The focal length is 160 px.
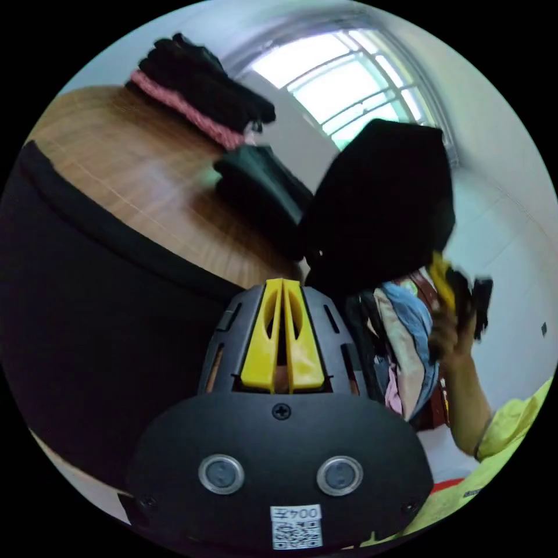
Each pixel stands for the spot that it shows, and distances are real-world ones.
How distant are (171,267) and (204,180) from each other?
1.225ft

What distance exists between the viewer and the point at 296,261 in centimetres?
66.3

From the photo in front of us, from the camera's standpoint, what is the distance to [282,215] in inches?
18.92

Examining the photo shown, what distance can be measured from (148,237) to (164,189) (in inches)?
6.33

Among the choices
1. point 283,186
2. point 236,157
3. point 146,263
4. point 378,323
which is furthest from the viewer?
point 378,323

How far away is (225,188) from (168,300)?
0.376 m

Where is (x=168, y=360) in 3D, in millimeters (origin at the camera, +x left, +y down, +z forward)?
(141, 96, 166)

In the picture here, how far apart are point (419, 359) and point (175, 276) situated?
1.352 metres

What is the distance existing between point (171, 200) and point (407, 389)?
1434mm

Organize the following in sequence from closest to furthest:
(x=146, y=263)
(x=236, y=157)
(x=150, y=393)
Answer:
(x=150, y=393)
(x=146, y=263)
(x=236, y=157)

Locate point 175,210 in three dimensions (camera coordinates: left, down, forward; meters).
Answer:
(0.232, -0.164, 0.299)

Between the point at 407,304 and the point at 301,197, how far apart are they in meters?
1.097

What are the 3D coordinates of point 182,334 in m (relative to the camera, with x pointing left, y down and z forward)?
(0.135, 0.069, 0.198)

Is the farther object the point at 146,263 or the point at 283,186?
the point at 283,186

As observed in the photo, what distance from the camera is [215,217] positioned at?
1.316 ft

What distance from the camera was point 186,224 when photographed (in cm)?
31.0

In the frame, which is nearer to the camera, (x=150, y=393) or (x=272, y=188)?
(x=150, y=393)

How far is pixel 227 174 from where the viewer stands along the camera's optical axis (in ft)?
1.205

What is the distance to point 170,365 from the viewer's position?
16.4 cm

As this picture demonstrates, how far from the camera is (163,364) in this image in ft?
0.519

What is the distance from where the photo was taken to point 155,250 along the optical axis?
0.217 metres

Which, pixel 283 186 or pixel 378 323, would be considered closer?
pixel 283 186

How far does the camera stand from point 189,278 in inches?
9.81
